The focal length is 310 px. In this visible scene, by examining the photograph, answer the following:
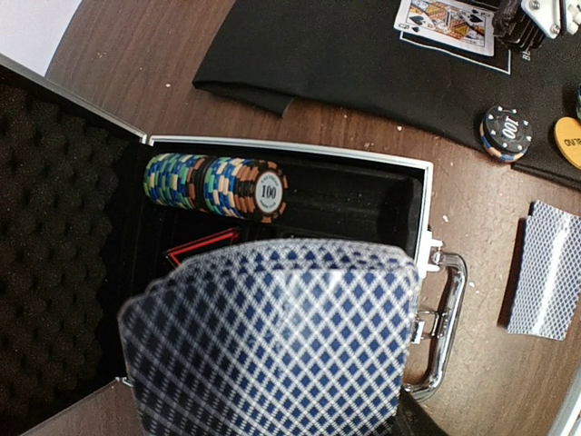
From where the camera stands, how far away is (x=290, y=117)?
0.735 feet

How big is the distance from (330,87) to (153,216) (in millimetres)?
163

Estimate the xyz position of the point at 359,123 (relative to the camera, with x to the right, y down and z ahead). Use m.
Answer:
(0.045, -0.076, 0.213)

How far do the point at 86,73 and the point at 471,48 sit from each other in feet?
1.382

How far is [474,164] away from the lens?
19.3 cm

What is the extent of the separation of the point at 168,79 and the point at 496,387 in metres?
0.390

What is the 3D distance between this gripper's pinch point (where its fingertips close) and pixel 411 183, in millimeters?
129

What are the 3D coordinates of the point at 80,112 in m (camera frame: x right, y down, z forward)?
(-0.133, -0.069, 0.144)

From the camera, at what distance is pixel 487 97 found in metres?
0.188

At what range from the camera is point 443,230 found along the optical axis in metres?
0.195

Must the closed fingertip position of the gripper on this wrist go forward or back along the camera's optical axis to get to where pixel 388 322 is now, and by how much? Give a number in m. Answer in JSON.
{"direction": "back", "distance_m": 0.034}

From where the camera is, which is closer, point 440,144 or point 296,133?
point 440,144

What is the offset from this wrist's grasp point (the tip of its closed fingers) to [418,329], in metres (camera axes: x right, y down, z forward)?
(0.080, 0.017, 0.095)

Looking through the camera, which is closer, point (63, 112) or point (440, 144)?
point (63, 112)

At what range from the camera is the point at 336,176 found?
0.197 meters

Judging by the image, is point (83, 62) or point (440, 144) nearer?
point (440, 144)

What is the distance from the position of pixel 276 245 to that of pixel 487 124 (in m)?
0.192

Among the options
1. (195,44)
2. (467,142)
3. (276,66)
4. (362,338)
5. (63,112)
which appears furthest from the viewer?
(195,44)

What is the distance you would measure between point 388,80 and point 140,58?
0.846 feet

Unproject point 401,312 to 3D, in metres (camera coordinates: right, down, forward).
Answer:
(0.021, 0.018, 0.060)

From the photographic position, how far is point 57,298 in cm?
15.4

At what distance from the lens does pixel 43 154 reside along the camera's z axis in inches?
5.08

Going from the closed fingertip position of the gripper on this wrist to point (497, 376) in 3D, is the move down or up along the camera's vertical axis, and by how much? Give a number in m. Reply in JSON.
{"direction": "down", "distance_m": 0.060}

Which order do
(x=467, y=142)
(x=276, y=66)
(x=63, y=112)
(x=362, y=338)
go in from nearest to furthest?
(x=362, y=338) < (x=63, y=112) < (x=467, y=142) < (x=276, y=66)

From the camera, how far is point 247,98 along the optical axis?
221 mm

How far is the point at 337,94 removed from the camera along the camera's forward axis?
8.12 inches

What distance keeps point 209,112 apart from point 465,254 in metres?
0.230
